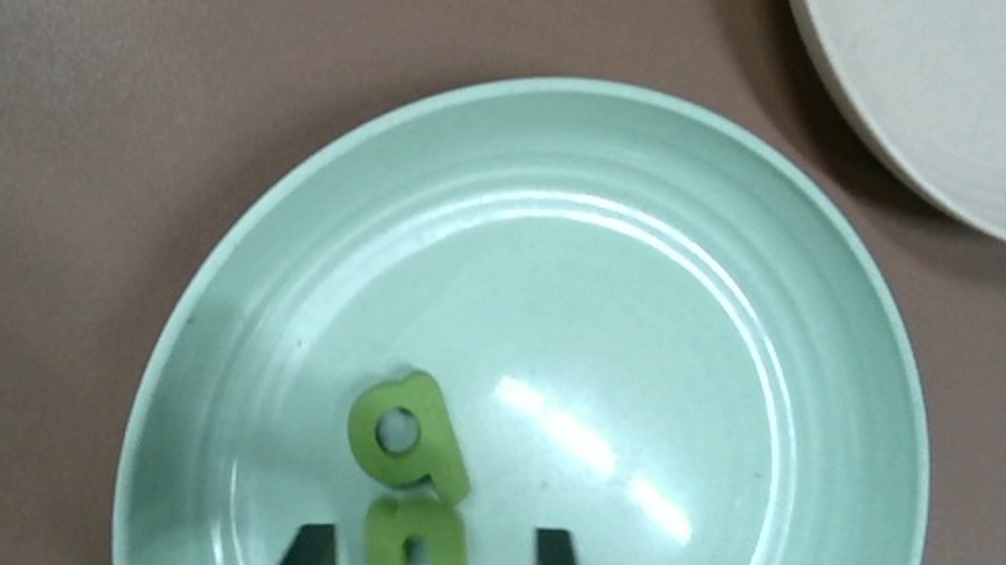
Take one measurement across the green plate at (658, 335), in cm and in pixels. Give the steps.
Actual size ≈ 19.1 cm
Edge pixels: (118, 501), (911, 349)
Size in the image = sqrt((911 - 118)^2 + (501 - 349)^2) = 807 px
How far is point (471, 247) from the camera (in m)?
0.199
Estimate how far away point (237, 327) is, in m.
0.177
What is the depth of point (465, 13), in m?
0.203
